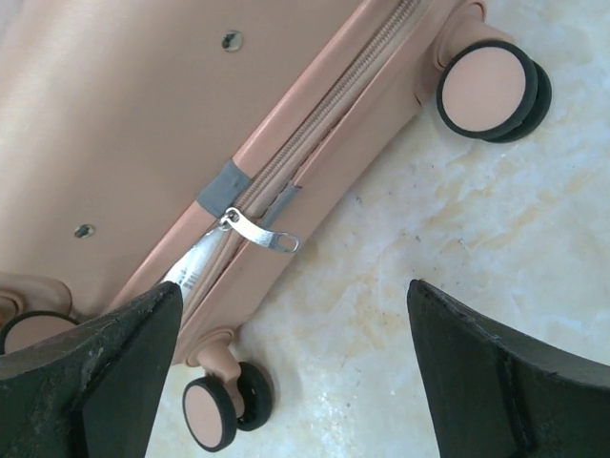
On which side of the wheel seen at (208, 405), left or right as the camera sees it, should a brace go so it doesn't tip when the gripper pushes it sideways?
left
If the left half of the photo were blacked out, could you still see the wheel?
no
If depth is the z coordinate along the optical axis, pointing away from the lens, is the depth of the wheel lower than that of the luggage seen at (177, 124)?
no
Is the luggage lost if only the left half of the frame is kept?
no
